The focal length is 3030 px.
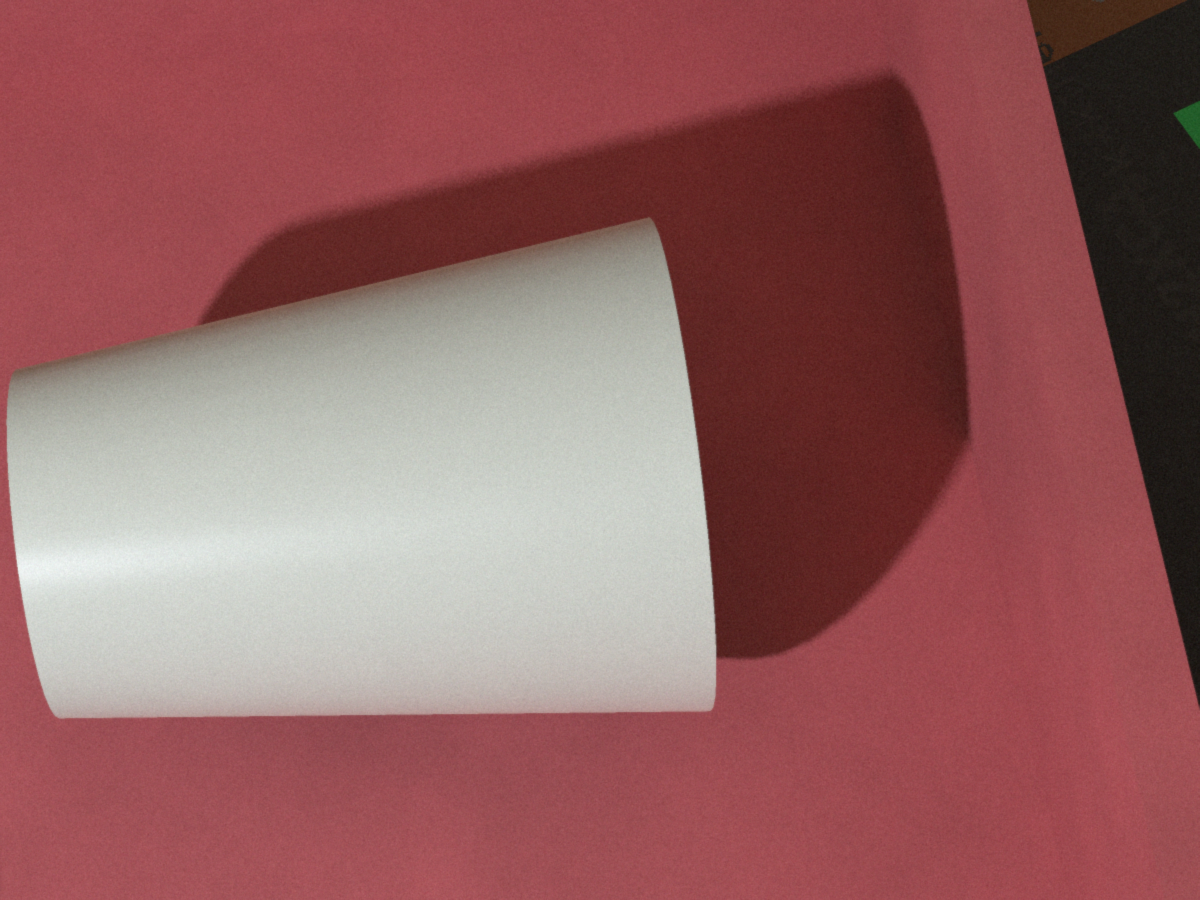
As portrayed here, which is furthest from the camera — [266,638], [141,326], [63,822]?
[141,326]

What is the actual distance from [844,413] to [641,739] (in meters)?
0.077

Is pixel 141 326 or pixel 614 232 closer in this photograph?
pixel 614 232

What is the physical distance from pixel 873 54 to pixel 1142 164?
0.059 meters

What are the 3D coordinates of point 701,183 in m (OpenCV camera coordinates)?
(0.020, -0.053, 0.601)

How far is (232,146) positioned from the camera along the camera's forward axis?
60.6 cm

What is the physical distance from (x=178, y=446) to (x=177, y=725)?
0.258 ft

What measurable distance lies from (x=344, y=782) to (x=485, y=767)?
1.00 inches

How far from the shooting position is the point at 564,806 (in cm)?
54.1

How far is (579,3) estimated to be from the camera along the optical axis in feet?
2.024

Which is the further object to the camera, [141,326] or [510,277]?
[141,326]

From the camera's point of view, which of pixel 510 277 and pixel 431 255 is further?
pixel 431 255

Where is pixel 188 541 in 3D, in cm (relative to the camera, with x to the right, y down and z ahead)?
(-6.6, 1.5, 48.7)

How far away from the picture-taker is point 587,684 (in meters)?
0.502

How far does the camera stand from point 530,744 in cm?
54.7

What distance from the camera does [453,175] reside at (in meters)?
0.602

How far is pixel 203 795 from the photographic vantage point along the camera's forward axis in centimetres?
54.3

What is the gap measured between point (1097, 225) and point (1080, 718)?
13.3 centimetres

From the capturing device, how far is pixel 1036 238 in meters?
0.511

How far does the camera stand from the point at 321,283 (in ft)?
1.940

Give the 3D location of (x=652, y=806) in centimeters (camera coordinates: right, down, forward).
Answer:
(0.9, 6.4, 54.1)

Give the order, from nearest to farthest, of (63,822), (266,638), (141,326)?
(266,638) → (63,822) → (141,326)

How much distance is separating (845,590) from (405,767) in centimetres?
8.8
